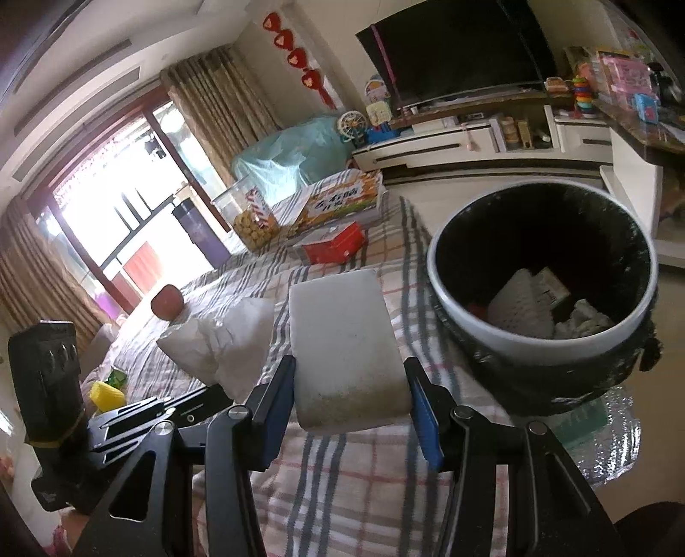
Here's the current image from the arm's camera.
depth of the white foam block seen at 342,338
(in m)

From the lens, the white foam block seen at 342,338 is about 0.115 metres away.

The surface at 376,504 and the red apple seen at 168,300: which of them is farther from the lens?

Of the surface at 376,504 and the red apple seen at 168,300, the camera is farther from the red apple seen at 168,300.

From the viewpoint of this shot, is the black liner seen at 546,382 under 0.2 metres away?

yes

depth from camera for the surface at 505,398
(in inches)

From the viewpoint of this photo, the surface at 505,398 is 4.9 inches away.

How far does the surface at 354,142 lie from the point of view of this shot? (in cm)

The surface at 354,142 is at a depth of 189.2 centimetres.

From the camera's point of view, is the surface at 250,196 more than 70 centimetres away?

no

